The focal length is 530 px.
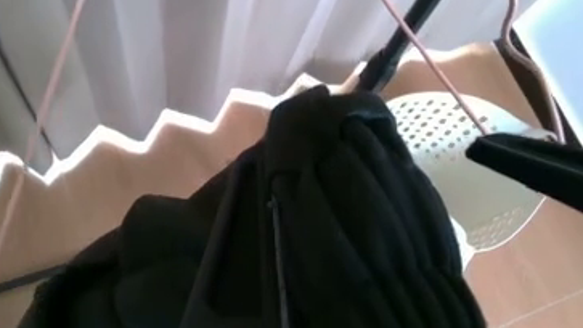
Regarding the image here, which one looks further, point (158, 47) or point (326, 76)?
point (326, 76)

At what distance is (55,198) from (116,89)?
0.352 meters

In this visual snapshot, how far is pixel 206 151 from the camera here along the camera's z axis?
143.9 cm

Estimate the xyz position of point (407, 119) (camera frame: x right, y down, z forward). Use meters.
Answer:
(0.290, -0.112, 1.362)

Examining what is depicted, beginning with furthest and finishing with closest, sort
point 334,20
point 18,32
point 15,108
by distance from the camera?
point 334,20, point 15,108, point 18,32

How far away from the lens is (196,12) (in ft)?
3.476

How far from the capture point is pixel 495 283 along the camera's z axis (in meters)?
1.468

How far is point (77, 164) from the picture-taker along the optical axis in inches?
52.91

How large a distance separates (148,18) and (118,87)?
0.199 m

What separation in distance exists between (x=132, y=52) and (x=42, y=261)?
0.561m

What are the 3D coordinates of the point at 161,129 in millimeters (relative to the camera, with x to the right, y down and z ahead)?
(-358, -96, 1434)

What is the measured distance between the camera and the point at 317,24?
125.1cm

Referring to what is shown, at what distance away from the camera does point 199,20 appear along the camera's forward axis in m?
1.082

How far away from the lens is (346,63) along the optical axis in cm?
147.5

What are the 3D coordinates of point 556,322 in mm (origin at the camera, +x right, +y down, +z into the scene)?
(711, 427, 1456)

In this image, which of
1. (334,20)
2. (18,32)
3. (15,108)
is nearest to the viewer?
(18,32)

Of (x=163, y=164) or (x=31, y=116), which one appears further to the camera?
(x=163, y=164)

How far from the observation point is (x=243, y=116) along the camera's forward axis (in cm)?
150.7

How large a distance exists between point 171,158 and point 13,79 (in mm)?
508

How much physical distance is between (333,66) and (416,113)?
0.277 meters

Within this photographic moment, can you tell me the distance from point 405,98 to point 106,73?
0.685 metres

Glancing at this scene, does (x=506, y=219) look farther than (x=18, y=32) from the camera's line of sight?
Yes

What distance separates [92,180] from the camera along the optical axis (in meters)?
1.334
